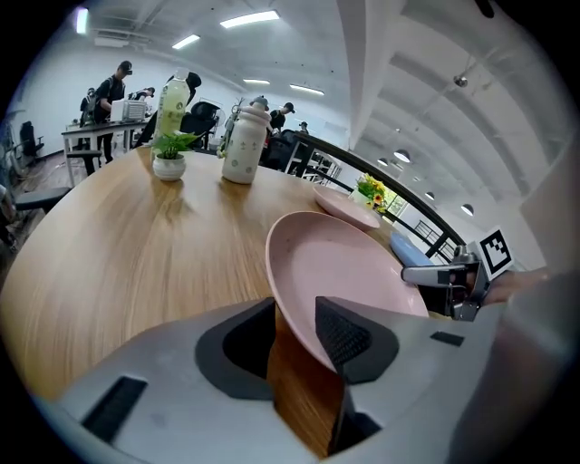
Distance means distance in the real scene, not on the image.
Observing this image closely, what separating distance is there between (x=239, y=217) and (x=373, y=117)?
20.203 ft

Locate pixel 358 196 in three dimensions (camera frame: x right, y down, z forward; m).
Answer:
(0.282, -0.152, 0.544)

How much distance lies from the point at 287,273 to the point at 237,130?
284mm

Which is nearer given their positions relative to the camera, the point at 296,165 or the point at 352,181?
the point at 296,165

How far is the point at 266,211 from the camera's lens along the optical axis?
248 millimetres

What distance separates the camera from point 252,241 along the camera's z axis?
0.557 ft

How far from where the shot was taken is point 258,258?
0.497ft

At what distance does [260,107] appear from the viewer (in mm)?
219

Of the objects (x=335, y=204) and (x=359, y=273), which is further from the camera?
(x=335, y=204)

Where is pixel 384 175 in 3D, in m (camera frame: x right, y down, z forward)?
(0.689, -0.422, 0.869)

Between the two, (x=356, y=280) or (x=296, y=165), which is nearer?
(x=356, y=280)

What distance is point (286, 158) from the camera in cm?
112.2

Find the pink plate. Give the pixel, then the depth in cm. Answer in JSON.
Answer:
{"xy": [340, 273], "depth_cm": 17.8}

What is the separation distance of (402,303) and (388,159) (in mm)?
6918

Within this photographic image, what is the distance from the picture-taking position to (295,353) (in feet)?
0.280

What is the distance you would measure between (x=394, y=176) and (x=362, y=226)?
7.176 metres

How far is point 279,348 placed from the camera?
0.280 ft

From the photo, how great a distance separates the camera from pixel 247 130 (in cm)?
22.7
